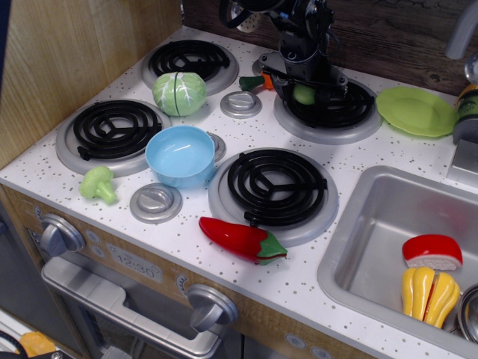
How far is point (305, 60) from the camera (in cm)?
44.9
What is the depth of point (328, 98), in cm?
50.2
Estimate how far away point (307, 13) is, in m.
0.385
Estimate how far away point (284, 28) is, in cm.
42.6
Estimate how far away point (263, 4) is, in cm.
32.6
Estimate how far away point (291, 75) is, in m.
0.498
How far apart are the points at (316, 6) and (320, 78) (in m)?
0.107
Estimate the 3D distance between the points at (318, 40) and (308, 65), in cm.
3.6
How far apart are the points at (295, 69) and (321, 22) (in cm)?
7.1
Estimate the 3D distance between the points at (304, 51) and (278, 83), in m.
0.085
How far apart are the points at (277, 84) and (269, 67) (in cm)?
2.2
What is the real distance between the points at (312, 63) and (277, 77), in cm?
5.5
